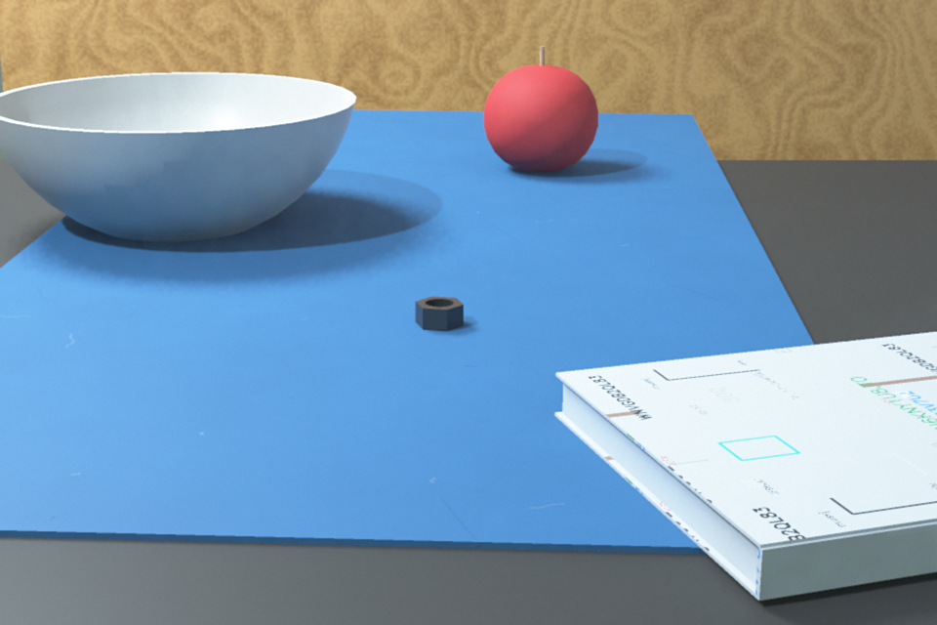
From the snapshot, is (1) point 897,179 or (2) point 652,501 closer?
(2) point 652,501

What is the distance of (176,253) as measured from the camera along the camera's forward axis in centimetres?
68.9

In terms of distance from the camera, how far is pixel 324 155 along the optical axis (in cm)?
70.8

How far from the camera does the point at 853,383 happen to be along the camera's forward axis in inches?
19.24

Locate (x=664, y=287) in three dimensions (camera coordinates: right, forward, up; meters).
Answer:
(0.080, 0.642, 0.010)

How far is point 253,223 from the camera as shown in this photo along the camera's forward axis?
2.340 ft

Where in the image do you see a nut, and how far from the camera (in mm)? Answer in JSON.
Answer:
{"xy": [439, 313], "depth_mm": 582}

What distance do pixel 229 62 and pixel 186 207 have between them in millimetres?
581

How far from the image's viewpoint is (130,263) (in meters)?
0.674

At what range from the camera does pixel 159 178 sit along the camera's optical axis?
0.660 metres

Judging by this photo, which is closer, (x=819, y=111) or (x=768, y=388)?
(x=768, y=388)

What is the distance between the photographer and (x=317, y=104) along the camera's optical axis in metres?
0.776

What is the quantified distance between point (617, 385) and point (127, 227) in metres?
0.289

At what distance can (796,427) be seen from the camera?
0.452 meters

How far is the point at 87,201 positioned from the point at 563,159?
0.885 feet

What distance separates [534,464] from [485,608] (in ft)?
0.288

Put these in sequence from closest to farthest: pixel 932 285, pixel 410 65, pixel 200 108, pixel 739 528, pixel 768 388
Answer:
pixel 739 528
pixel 768 388
pixel 932 285
pixel 200 108
pixel 410 65

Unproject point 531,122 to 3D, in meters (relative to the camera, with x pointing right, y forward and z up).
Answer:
(0.033, 0.825, 0.099)
